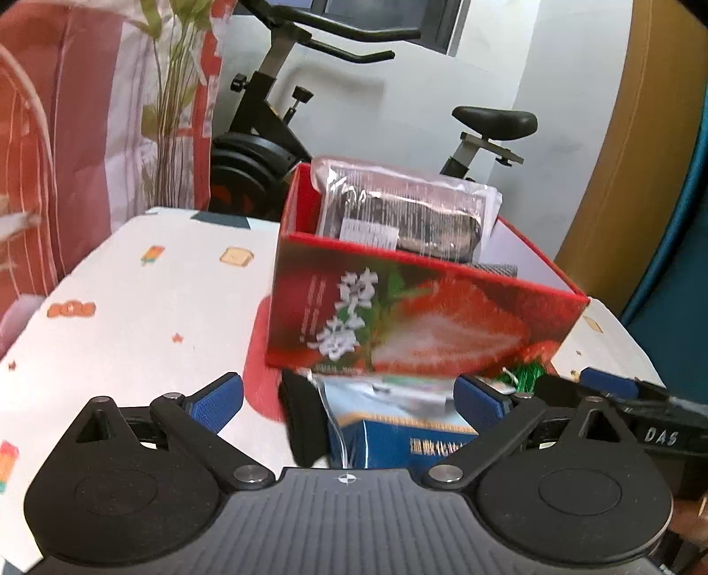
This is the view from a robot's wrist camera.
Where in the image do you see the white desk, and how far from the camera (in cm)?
146,288, 32.5 cm
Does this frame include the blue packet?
yes
